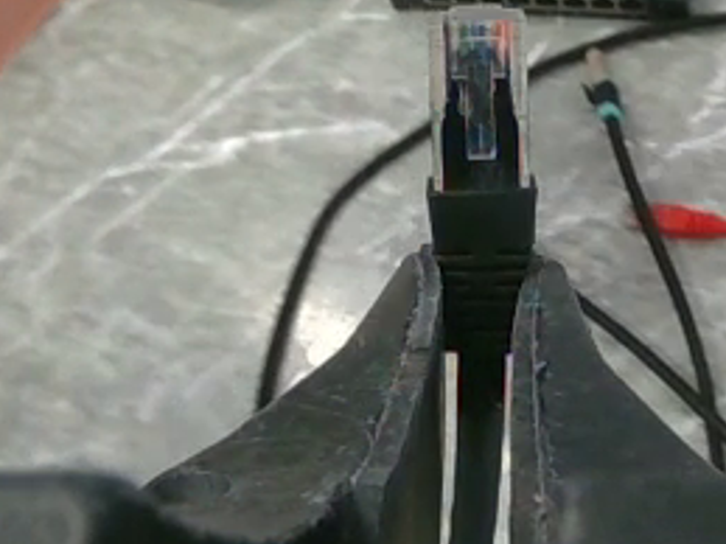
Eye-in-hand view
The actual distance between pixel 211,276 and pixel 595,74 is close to 8.3 inches.
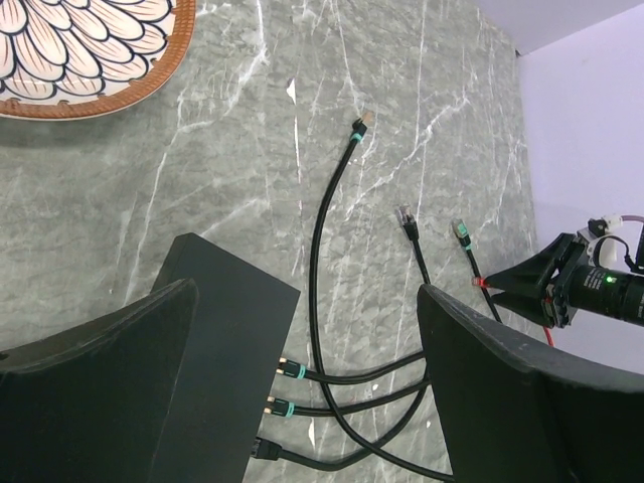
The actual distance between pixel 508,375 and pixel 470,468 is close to 1.4 inches.
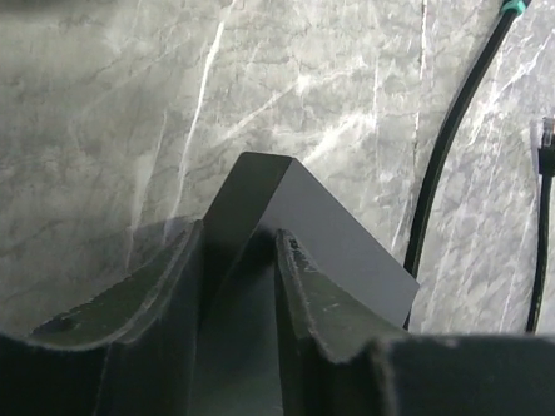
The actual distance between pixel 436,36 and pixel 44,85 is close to 7.6 inches.
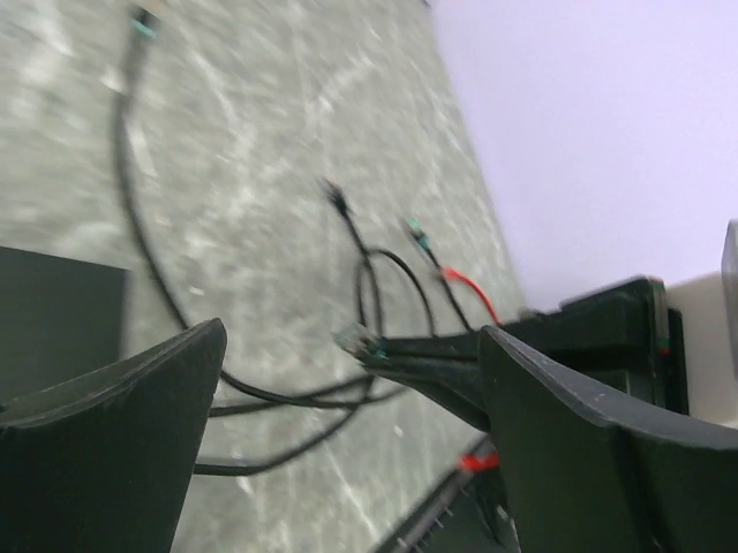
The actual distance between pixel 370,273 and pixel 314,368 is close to 5.2 inches.
